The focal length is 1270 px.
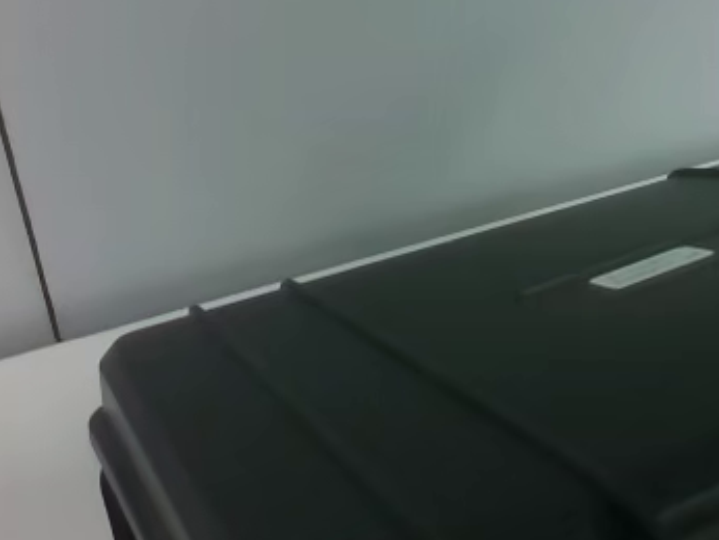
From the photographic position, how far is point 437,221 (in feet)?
1.768

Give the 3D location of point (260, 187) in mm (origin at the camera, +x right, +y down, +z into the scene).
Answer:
(-37, -31, 480)

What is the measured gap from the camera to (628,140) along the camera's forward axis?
1.792 ft

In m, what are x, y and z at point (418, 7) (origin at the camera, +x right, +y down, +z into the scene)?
(0.020, -0.091, 0.438)

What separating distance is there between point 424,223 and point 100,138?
15.8 centimetres

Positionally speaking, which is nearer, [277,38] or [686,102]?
[277,38]

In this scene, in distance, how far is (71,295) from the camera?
0.491m

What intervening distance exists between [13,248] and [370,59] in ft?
0.470

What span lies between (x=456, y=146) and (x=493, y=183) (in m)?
0.036

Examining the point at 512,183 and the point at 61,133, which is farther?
the point at 512,183

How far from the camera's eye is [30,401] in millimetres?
487

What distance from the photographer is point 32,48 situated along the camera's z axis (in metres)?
0.393

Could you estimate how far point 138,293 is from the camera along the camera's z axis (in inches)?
19.83

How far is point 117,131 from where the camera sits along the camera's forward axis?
0.432 metres

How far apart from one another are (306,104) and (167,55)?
6.1 cm

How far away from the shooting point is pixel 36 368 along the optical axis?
0.498 m

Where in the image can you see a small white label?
[651, 264]

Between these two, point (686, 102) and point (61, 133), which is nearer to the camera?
point (61, 133)
